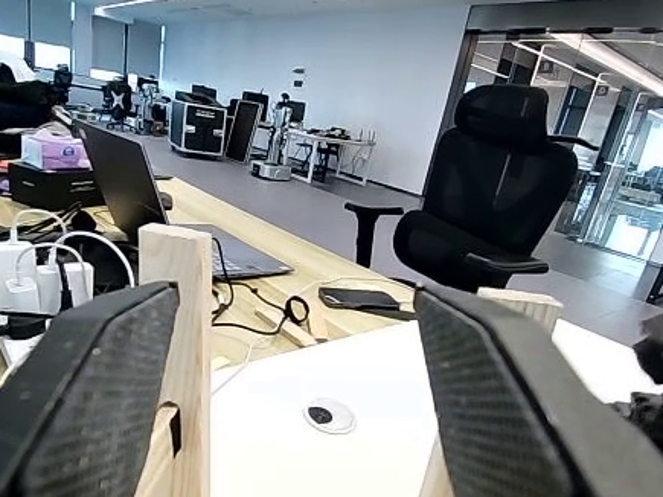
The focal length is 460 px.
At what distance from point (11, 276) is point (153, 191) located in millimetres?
243

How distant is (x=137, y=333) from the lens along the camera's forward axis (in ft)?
0.250

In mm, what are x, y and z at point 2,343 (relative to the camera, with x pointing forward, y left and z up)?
(477, 361, -104)

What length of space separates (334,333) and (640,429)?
0.495 meters

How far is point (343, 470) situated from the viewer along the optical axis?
431 millimetres

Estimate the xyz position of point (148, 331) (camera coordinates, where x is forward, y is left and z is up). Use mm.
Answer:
(81, 34, -15)

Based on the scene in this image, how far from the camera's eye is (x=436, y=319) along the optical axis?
86mm

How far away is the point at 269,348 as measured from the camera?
62.0cm

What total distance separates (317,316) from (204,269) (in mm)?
588

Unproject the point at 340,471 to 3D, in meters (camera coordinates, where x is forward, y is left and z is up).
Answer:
(0.427, -0.009, -0.213)

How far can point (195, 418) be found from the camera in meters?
0.191

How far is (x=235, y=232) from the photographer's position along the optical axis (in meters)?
1.192

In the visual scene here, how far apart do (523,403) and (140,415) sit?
0.201 ft

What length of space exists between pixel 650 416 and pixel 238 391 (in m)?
0.395

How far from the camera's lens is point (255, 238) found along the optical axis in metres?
1.180

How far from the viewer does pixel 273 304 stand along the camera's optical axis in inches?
30.17

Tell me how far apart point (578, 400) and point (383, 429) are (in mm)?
481

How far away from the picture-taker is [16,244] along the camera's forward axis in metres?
0.505
